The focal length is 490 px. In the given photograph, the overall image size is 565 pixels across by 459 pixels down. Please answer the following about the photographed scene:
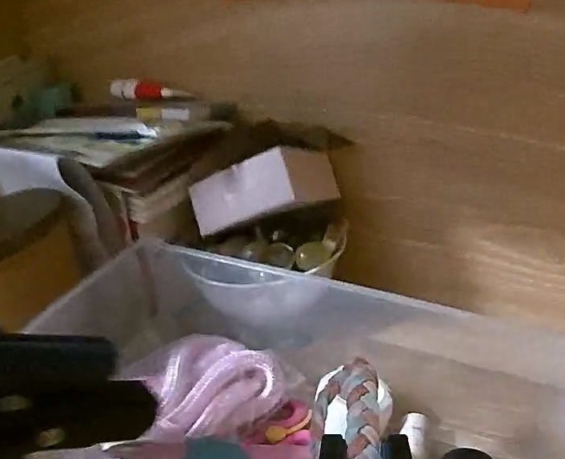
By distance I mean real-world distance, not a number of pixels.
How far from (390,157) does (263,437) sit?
0.196m

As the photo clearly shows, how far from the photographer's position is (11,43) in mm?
442

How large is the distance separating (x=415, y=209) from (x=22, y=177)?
10.35 inches

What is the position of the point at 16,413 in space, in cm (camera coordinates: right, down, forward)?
(-6.8, 4.1, 10.4)

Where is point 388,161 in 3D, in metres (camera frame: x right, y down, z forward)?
(0.069, -0.047, 0.325)

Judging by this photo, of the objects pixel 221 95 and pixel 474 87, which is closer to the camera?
pixel 474 87

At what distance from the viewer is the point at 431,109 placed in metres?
0.296

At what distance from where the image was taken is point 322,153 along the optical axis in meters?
0.336

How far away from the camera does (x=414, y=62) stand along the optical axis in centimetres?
29.0

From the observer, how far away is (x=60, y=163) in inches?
10.28

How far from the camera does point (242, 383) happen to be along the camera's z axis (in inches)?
9.52

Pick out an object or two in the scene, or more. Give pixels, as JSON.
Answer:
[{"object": "clear plastic bin", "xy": [559, 358]}]

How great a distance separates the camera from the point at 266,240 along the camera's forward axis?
12.17 inches

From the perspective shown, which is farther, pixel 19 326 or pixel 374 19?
pixel 374 19

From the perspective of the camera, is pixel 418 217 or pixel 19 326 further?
pixel 418 217

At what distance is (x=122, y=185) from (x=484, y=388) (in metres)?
0.236

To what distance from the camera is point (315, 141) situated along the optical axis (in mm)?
324

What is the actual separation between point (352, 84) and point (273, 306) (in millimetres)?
155
